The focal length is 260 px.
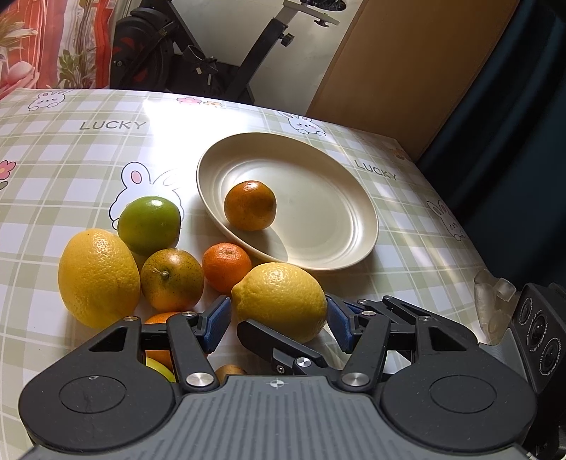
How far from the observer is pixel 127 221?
0.159 meters

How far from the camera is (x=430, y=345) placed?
6.9cm

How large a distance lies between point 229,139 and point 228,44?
112.7 centimetres

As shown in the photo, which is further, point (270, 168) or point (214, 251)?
point (270, 168)

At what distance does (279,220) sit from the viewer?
0.835 feet

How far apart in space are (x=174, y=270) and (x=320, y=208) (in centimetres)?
18.7

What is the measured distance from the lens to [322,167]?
1.052ft

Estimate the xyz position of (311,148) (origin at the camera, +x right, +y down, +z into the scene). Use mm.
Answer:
(43, -114, 319)

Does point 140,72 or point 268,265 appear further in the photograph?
point 140,72

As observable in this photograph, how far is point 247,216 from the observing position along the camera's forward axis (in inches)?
8.21

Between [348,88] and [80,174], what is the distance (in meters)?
0.566

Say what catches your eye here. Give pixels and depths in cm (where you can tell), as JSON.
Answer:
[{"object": "yellow lemon", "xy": [279, 301], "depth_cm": 14.9}, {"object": "small tangerine", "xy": [226, 266], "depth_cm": 17.7}, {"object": "cream plate", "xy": [318, 264]}, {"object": "bigger lemon", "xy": [97, 278], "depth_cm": 11.5}, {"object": "green fruit", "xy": [148, 224], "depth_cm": 16.1}]

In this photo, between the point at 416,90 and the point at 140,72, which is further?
the point at 140,72

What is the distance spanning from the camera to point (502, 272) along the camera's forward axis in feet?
1.192

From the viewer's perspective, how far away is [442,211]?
16.61 inches

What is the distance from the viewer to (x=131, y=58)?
0.818 metres

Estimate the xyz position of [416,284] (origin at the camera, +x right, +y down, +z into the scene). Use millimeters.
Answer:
(159, 52, 272)

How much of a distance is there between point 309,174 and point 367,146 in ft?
0.738
